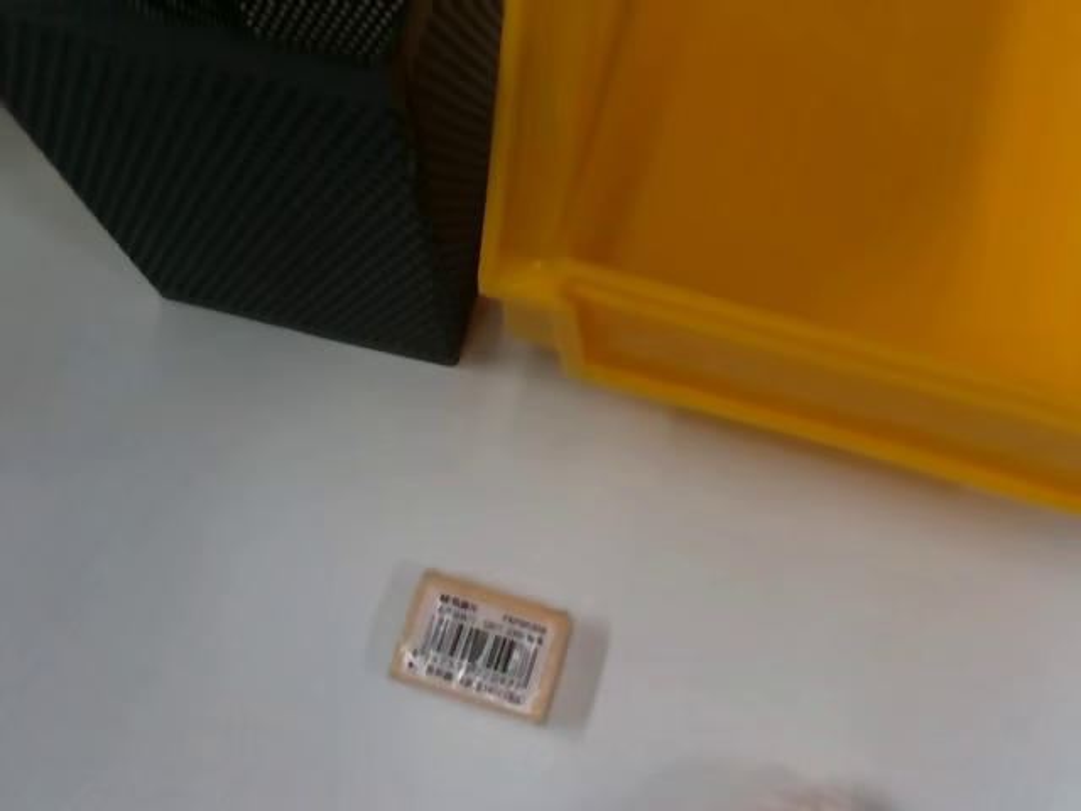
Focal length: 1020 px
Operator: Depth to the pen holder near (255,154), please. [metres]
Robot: I'd say 0.163 metres.
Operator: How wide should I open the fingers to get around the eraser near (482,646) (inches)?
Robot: Best guess: 0.9 inches.
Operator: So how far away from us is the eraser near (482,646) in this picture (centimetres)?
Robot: The eraser near (482,646) sits about 20.3 centimetres away.
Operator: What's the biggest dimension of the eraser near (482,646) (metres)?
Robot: Looks like 0.032 metres.
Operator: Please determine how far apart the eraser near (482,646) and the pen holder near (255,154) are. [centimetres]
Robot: Roughly 10.2 centimetres.
